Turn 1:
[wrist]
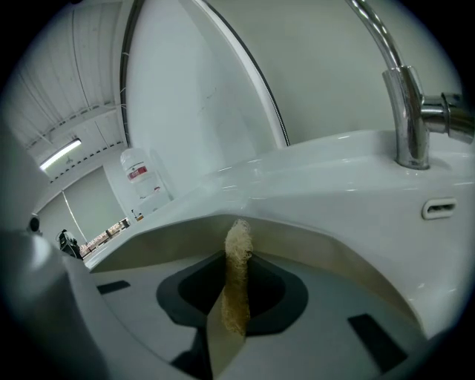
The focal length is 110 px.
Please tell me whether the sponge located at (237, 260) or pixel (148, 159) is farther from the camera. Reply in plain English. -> Farther: pixel (148, 159)
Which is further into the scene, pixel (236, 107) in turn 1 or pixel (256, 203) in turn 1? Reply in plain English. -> That would be pixel (236, 107) in turn 1.
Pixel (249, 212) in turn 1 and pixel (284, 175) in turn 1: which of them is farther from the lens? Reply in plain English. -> I'd go with pixel (284, 175) in turn 1.
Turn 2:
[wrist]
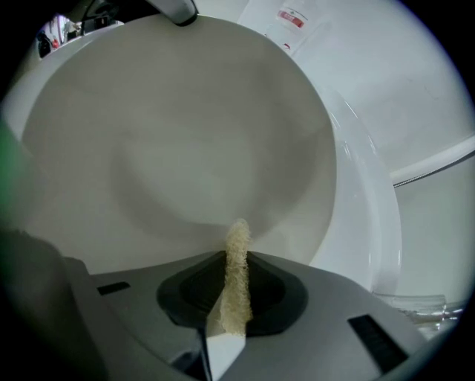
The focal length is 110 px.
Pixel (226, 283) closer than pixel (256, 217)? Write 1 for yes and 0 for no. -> 1
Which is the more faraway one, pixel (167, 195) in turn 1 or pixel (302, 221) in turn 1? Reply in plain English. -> Pixel (167, 195) in turn 1, I'd say.
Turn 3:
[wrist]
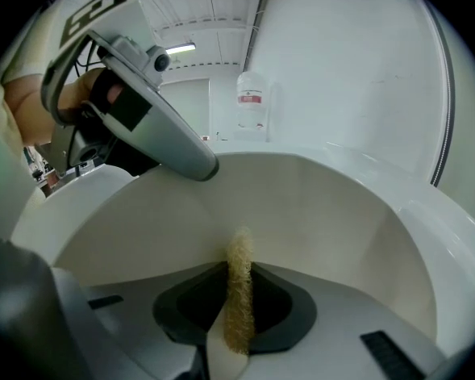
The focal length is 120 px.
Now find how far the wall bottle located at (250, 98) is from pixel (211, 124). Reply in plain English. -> Best guess: 288.3 cm.
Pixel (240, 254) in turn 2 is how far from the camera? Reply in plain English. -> The camera is 9.7 cm from pixel (240, 254) in turn 2.
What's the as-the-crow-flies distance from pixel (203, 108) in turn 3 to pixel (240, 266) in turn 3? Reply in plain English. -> Looks like 409.6 cm.
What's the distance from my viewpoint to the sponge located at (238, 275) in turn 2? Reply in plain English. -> The sponge located at (238, 275) in turn 2 sits about 9.1 cm away.
